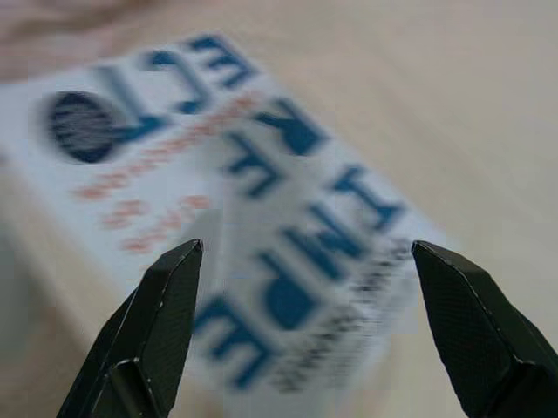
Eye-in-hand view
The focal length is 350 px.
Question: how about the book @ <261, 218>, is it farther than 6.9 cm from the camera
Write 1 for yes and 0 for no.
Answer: 1

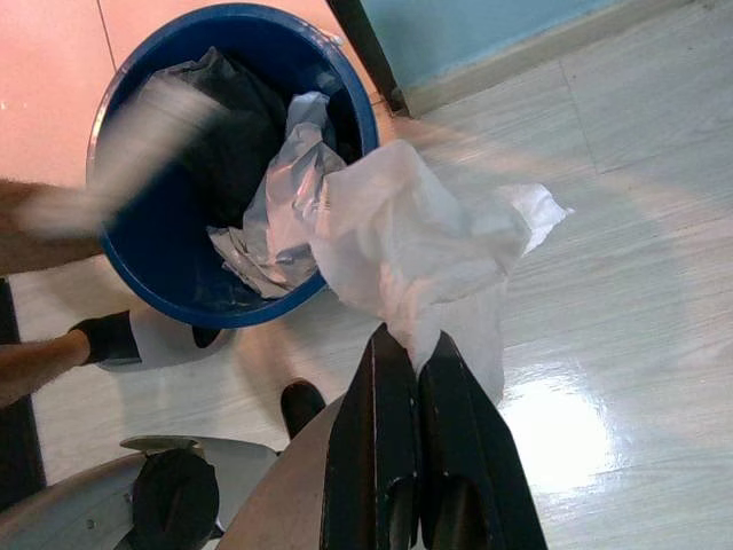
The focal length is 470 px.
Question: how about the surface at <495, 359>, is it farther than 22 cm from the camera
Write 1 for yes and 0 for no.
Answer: 0

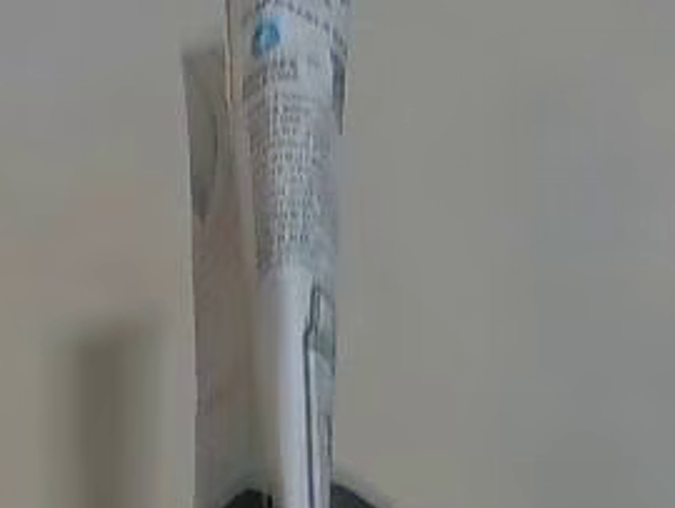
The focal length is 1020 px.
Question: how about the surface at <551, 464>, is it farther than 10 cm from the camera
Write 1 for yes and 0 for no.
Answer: 1

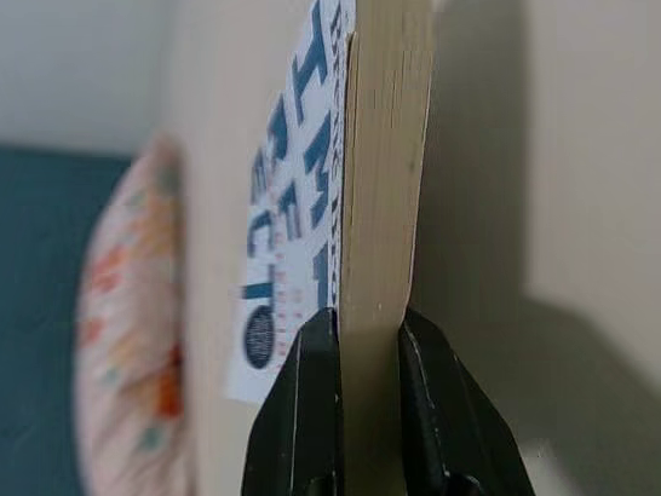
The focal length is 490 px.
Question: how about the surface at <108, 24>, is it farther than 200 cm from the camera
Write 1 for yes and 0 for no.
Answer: 0

